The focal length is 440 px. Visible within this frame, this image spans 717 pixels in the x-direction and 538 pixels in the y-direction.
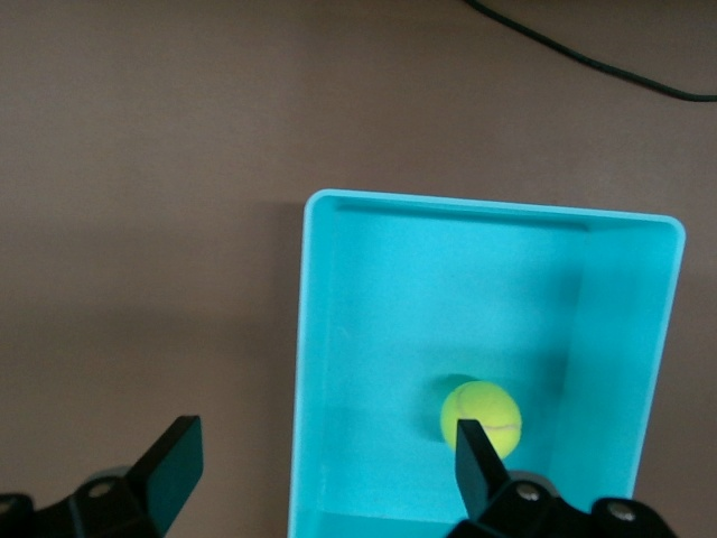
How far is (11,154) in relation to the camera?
1.210ft

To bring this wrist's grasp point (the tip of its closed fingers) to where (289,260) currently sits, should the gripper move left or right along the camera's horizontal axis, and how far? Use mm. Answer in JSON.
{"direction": "left", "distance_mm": 52}

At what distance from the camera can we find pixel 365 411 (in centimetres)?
40.4

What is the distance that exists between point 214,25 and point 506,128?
0.836 ft

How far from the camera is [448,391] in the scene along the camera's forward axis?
0.399m

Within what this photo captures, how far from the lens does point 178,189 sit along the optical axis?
0.372 m

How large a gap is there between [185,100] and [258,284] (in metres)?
0.166

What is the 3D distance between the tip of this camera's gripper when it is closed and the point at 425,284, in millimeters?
235

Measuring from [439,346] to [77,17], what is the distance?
41.1cm

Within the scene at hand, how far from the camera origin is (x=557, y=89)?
355 mm

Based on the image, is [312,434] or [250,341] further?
[250,341]

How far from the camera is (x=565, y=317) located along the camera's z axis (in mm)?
386

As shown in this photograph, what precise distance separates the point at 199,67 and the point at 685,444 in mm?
551

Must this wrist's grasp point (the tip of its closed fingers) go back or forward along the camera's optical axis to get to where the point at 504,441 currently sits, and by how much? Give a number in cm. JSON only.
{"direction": "forward", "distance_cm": 17.5}

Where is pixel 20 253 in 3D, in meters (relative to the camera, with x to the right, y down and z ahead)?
(-0.304, -0.015, 0.383)

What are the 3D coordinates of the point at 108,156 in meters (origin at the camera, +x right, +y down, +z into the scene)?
(-0.217, -0.098, 0.368)

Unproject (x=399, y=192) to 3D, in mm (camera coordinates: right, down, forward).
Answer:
(32, -67, 370)

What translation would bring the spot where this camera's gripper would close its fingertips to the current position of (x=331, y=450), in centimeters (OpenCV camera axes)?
(-1.8, 11.0, 24.6)

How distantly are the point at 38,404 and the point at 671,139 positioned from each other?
0.613 metres

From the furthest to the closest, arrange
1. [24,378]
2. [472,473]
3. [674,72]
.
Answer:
[24,378], [674,72], [472,473]

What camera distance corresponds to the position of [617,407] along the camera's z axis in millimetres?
318

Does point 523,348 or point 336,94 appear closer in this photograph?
point 336,94

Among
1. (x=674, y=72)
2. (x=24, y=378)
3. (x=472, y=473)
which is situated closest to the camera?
(x=472, y=473)

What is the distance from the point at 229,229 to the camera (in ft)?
1.236

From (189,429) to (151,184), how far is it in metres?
0.292

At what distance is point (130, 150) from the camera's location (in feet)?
1.205

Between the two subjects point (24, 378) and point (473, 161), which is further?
point (24, 378)
